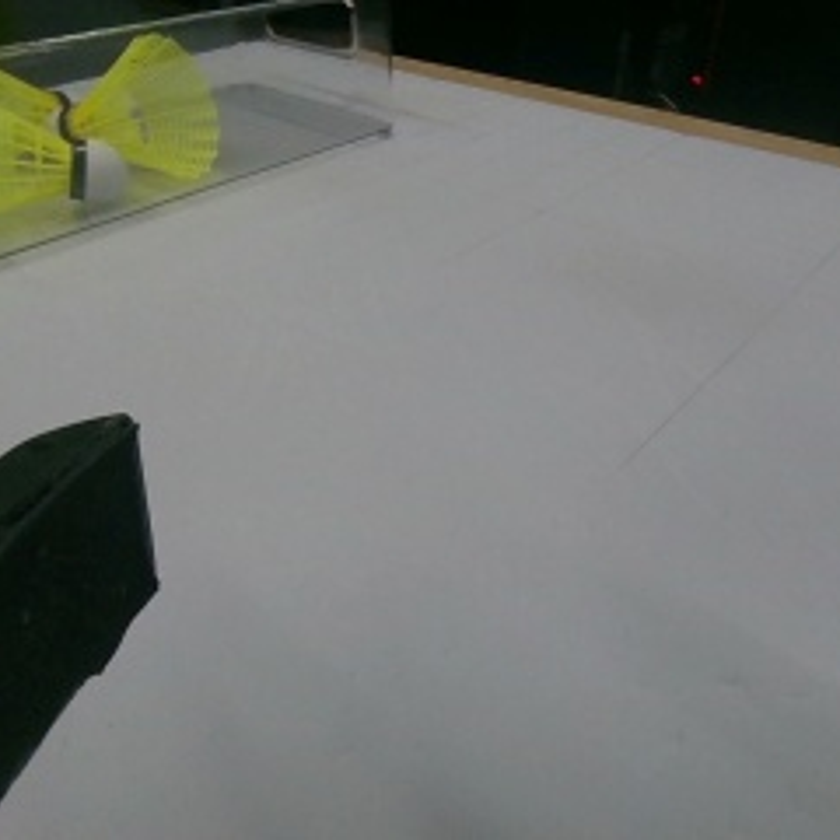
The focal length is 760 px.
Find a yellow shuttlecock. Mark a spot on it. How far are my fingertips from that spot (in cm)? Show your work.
Where the fingertips would meet: at (516, 478), depth: about 11.2 cm
Yellow shuttlecock: at (145, 113), depth: about 32.5 cm
Ahead = object depth - fingertip depth = 32.5 - 11.2 = 21.3 cm
Right of the fingertips: about -14.2 cm
Down from the fingertips: about -14.1 cm
Distance = sqrt(ahead^2 + right^2 + down^2) = sqrt(21.3^2 + (-14.2)^2 + (-14.1)^2) = 29.2 cm
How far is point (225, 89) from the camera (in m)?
0.348
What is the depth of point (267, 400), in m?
0.236
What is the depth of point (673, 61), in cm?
172.9
